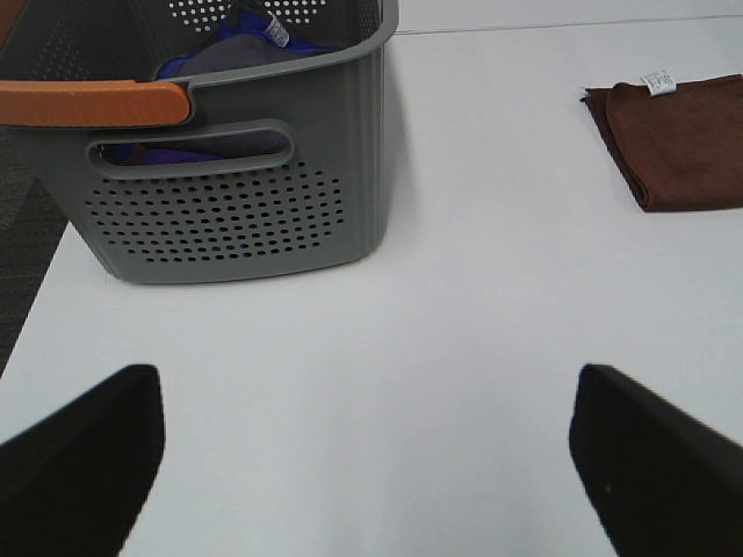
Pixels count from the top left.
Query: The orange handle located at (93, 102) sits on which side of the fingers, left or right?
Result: Left, as far as I can tell.
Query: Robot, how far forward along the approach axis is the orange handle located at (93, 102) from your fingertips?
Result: 215 mm forward.
